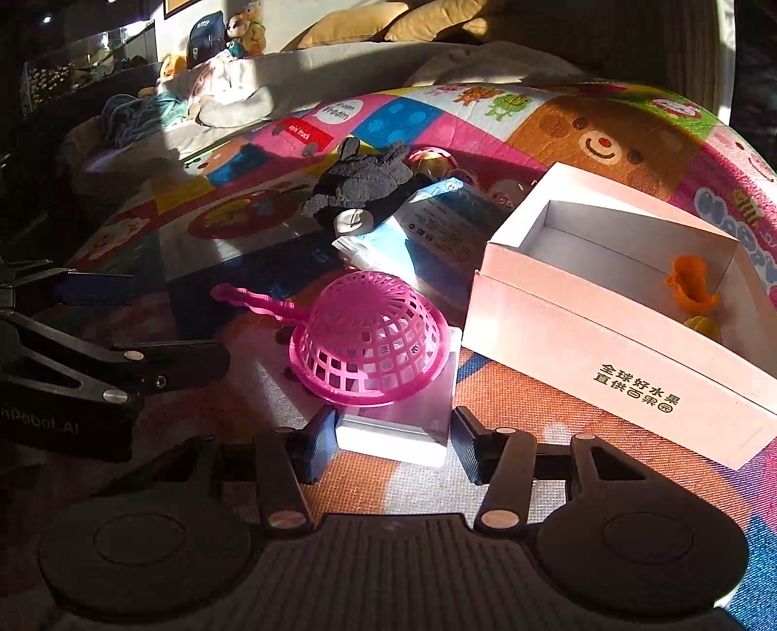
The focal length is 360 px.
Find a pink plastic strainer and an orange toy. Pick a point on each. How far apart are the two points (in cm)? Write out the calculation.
Pink plastic strainer: at (373, 342), depth ≈ 13.9 cm
Orange toy: at (689, 270), depth ≈ 23.2 cm
Gap in the image plane ≈ 26.9 cm
Depth gap = 23.2 - 13.9 = 9.3 cm
Straight-line distance = √(gap in the image plane² + depth gap²) = √(26.9² + 9.3²) = 28.5 cm
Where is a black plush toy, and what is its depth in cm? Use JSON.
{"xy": [357, 180], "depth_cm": 22.7}
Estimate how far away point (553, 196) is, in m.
0.293
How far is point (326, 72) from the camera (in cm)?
103.8
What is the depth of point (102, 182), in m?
1.036
